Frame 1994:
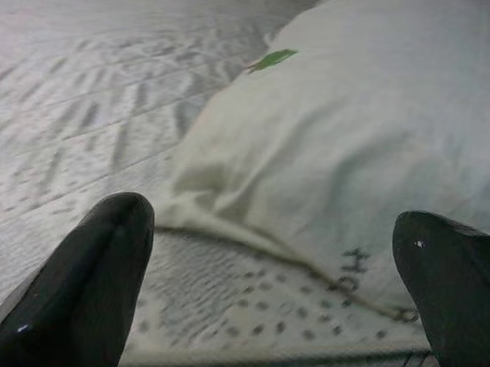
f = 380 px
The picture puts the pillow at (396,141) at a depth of 0.241 meters.
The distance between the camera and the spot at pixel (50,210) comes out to 0.344 meters.
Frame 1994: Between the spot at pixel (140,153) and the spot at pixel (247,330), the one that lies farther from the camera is the spot at pixel (140,153).
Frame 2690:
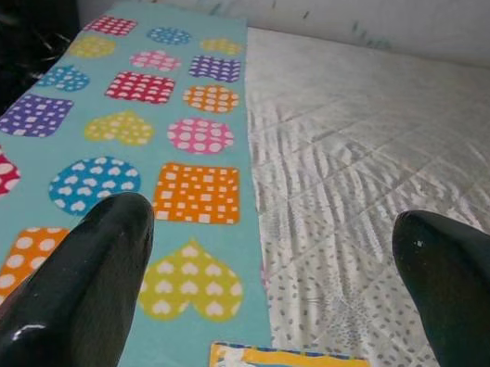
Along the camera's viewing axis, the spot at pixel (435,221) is 0.086 meters out.
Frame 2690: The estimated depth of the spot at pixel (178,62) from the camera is 0.957 meters.
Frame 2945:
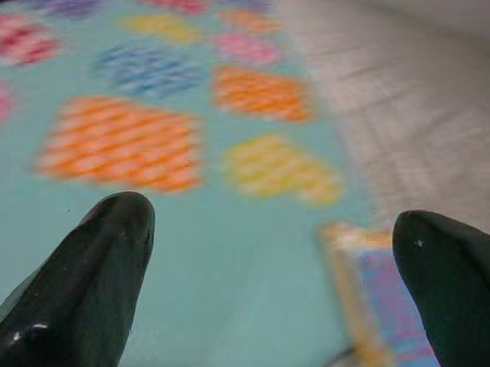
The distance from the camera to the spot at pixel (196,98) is 0.446 meters.
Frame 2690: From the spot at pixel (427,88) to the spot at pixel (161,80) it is 0.788 meters.
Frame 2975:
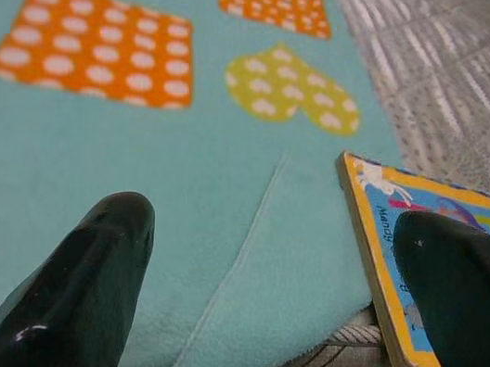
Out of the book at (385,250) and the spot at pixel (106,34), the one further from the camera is the spot at pixel (106,34).
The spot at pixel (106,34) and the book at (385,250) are 0.265 meters apart.
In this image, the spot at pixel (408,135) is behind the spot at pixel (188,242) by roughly 0.157 meters.
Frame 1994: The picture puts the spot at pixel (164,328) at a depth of 0.254 meters.
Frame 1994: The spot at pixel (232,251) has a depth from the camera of 0.315 meters.
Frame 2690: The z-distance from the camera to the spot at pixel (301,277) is 0.496 meters.
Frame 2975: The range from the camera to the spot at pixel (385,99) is 0.386 meters.
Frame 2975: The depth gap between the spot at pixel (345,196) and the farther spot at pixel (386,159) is 0.056 meters.
